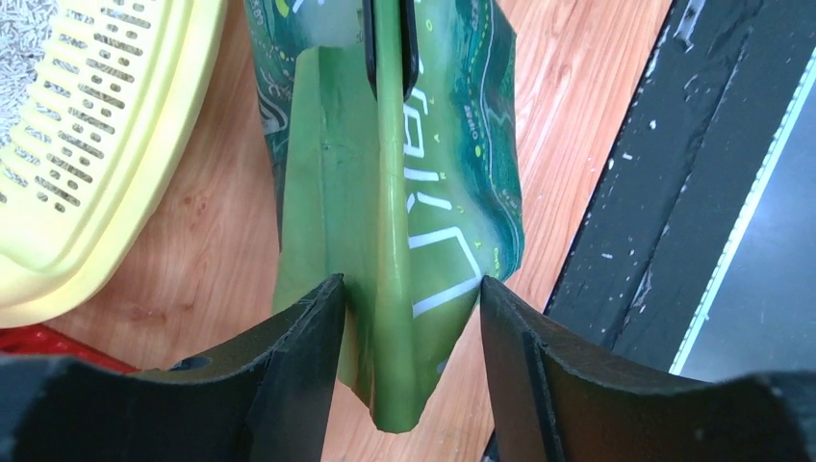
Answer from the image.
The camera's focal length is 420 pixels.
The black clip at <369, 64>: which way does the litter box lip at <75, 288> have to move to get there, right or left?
right
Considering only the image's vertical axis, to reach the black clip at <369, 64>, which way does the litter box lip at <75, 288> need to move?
up
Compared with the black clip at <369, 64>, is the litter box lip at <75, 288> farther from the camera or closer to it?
farther
